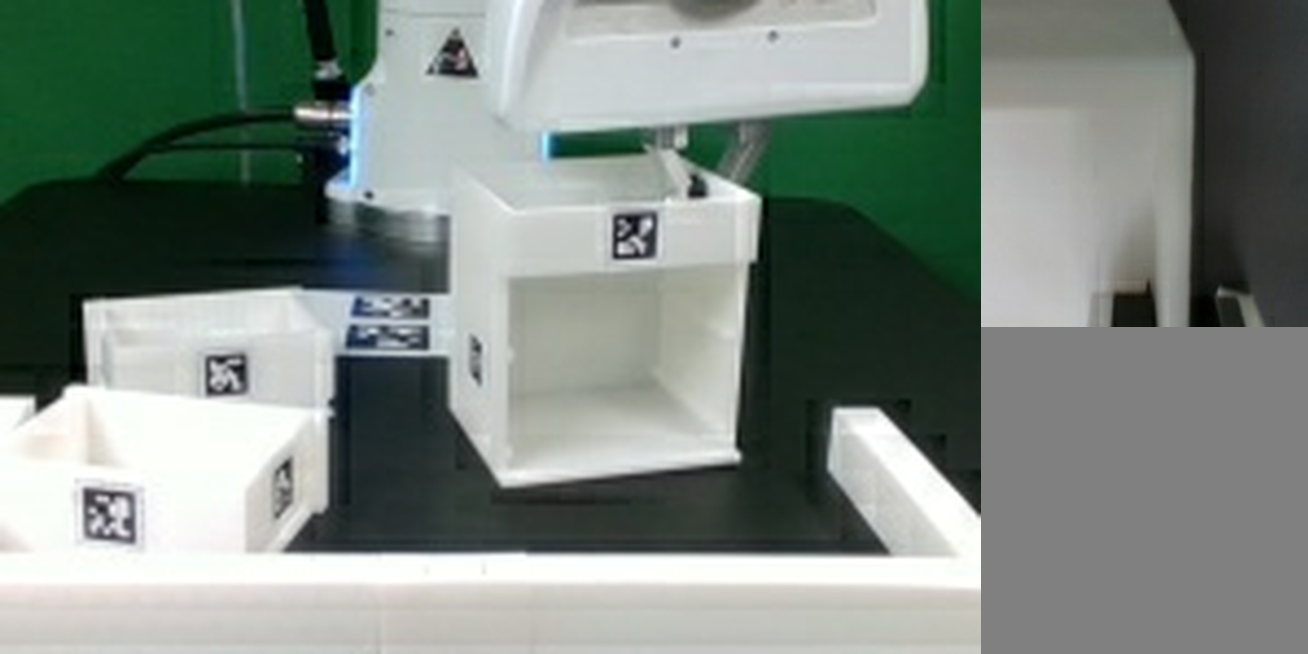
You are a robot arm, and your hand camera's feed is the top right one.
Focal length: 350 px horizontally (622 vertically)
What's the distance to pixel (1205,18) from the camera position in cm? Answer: Around 17.5 centimetres.
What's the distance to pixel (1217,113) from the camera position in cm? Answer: Around 18.6 centimetres.
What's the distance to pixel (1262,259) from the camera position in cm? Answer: Around 20.7 centimetres.
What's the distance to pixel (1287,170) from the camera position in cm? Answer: Around 19.6 centimetres.
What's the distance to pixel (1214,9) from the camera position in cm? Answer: Around 17.5 centimetres.
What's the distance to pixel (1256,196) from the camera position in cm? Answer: Around 19.8 centimetres.
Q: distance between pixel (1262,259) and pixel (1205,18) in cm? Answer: I'd say 8.8 centimetres.
